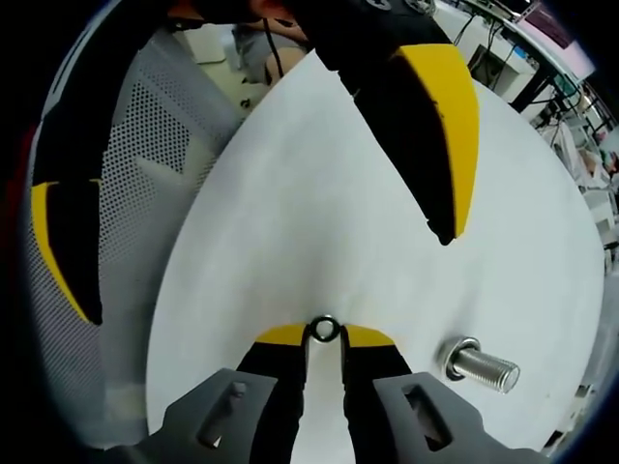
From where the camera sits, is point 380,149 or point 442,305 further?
point 380,149

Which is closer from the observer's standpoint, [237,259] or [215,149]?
[237,259]

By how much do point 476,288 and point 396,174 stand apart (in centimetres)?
11.5

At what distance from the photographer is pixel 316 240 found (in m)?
0.135

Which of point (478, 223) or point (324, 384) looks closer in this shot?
point (324, 384)

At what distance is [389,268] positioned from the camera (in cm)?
13.1

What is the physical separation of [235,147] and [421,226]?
161 mm

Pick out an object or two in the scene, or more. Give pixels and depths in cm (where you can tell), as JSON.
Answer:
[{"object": "upright bolt", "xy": [479, 367]}, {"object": "small metal washer", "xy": [323, 328], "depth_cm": 12.2}]

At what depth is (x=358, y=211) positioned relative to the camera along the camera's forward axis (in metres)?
0.139

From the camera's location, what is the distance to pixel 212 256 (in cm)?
13.3

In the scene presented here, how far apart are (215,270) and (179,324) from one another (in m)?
0.057

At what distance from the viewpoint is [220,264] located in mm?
132

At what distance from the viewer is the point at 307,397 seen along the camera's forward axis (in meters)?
0.111

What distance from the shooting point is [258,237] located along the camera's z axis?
136mm

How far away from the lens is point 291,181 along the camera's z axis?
0.145 meters

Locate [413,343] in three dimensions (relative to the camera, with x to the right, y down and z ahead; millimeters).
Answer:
(68, 75, 119)

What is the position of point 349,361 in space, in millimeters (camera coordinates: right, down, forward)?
(14, 51, 73)

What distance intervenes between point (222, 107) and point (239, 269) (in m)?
0.141
